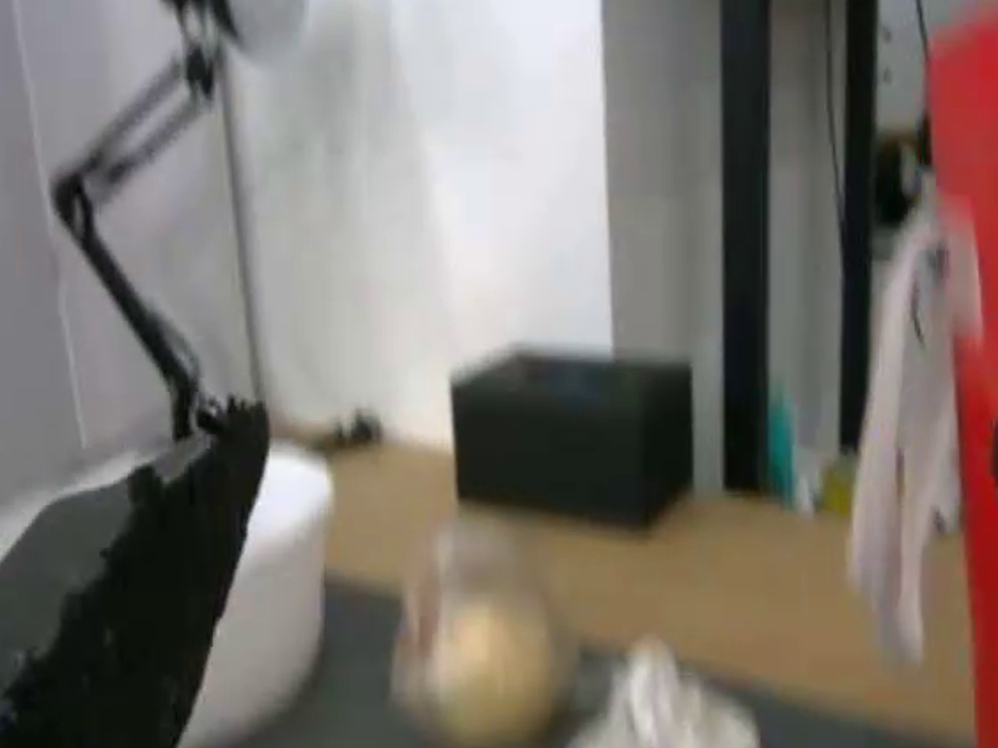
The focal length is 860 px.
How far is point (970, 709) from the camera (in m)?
0.51
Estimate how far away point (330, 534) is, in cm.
81.4
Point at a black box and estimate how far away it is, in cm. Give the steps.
Position in the image: (573, 436)
Edge pixels: (454, 427), (693, 448)
Size in the image = sqrt((693 - 454)^2 + (448 - 427)^2) = 240 px
Physical size ≈ 23.0 cm
Distance from the camera = focal length * physical size / size in the image = 860 * 23.0 / 240 = 82.4 cm
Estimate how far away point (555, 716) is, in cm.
51.9
